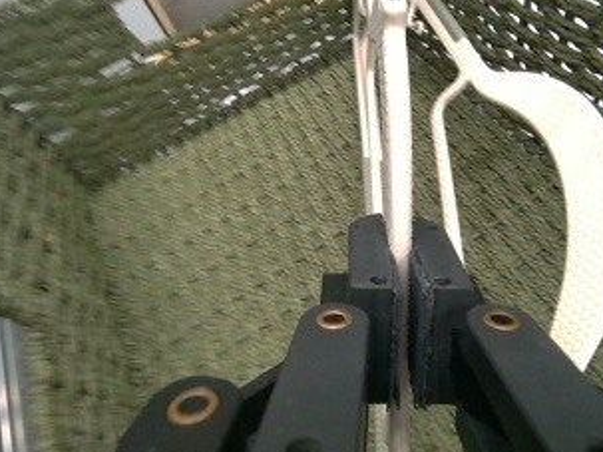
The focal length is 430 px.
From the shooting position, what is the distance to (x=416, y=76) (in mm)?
287

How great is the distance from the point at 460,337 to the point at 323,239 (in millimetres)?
175

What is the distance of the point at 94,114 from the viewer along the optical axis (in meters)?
0.283

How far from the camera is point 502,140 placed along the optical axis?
0.246 m

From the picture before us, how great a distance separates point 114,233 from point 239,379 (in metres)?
0.133

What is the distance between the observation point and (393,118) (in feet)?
0.289

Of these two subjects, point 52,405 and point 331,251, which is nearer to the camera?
point 52,405

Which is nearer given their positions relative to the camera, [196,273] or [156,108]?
[196,273]

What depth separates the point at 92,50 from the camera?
0.256 m

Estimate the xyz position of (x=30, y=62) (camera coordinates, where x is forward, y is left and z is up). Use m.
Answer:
(0.249, 0.145, 0.088)

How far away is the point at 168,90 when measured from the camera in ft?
0.957

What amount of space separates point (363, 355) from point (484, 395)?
0.023 meters

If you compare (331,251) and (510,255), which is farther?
(331,251)

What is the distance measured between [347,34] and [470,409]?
0.983ft

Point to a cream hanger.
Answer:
(395, 138)

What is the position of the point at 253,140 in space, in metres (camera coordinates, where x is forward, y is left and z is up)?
(0.300, 0.032, 0.058)

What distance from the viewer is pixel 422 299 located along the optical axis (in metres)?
0.079

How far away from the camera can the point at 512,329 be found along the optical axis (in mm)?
66
